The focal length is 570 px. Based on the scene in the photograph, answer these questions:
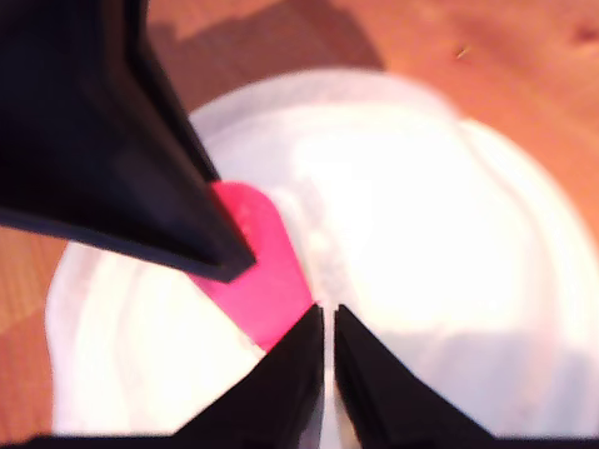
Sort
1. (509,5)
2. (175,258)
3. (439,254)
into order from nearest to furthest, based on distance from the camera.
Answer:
(175,258) → (439,254) → (509,5)

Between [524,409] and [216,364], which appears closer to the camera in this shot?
[524,409]

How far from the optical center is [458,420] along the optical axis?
0.083 m

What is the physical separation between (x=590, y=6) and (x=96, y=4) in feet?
0.787

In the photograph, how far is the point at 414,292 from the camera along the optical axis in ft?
0.701

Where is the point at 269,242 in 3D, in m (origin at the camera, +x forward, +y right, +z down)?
(0.154, -0.008, 0.005)

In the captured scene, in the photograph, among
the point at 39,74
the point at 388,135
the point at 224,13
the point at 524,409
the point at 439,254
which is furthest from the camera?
the point at 224,13

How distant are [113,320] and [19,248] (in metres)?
0.095

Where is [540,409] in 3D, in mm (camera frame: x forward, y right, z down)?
(175, 74, 56)

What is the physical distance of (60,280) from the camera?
25.8 cm

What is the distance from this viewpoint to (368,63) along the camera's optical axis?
28.8cm

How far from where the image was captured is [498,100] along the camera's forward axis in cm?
25.0

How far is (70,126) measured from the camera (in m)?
0.119

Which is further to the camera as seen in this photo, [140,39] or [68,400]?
[68,400]

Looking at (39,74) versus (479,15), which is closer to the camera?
(39,74)

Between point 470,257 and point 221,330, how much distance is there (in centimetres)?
10.3

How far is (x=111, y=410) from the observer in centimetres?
22.8

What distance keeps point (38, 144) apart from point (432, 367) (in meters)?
0.144

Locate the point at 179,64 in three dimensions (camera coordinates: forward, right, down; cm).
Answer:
(33.8, -7.1, -9.6)

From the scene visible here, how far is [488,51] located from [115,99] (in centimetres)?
20.4

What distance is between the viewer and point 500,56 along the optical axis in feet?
0.856

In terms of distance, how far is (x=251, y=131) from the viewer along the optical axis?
26.8cm

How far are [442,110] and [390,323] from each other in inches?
3.60
